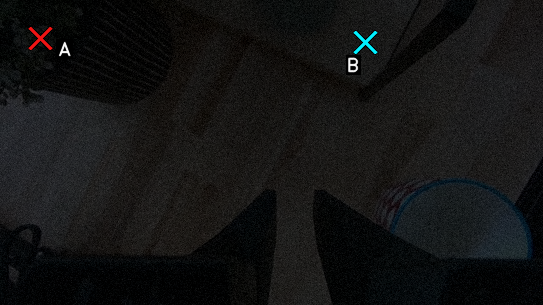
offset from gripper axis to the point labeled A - Left by 153 mm; up by 65 mm.
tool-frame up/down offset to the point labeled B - Up by 66 mm.
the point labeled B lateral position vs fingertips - Right by 71 mm.
